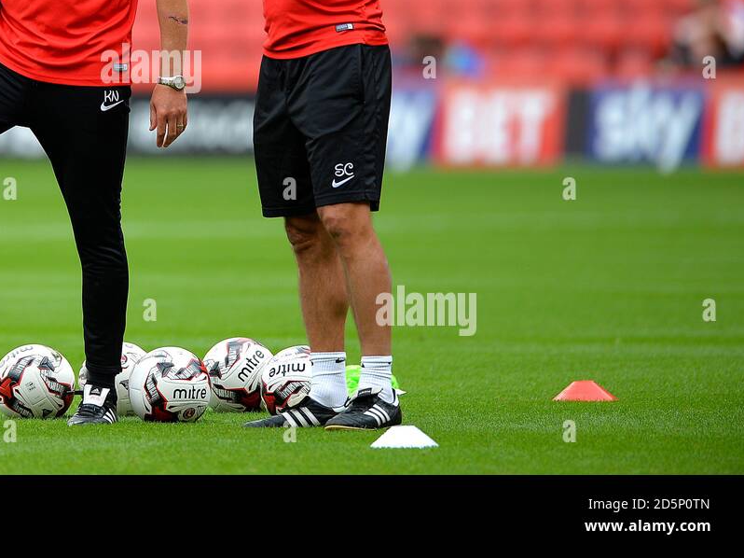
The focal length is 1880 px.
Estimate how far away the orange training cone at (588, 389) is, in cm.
840.6
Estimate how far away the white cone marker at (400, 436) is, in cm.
695.7
